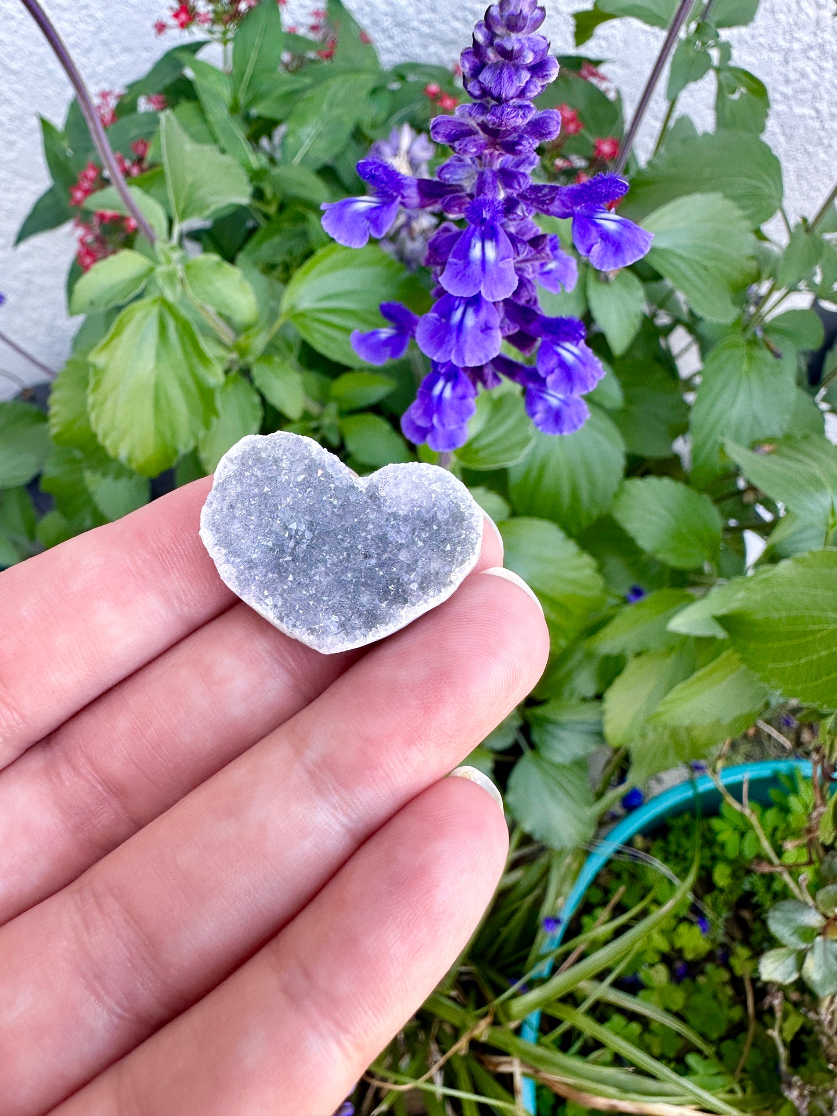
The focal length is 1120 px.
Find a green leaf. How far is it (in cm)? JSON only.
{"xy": [152, 387], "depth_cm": 25.5}
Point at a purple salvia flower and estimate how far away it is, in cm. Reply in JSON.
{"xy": [441, 409], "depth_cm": 22.9}
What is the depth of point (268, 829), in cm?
20.4
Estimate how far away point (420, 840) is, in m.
0.191
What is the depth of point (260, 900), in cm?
20.4
